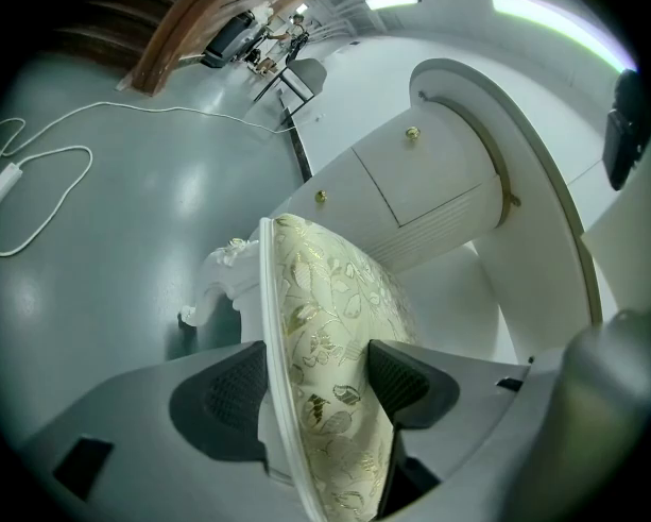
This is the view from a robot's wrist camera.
The range from the camera to the point at (237,182) is sixty-seven centimetres.
Comparing the point at (329,135) and the point at (206,232), the more distant object is the point at (329,135).
The actual distance between the point at (353,186) and the point at (329,135) is close to one hundred fifty-four centimetres.
In camera coordinates, the point at (353,186) has a depth of thirty-one centimetres.
Between the point at (285,137) and the point at (252,125), the one closer to the camera is the point at (252,125).
The distance from the camera to the point at (312,302) is nine centimetres.
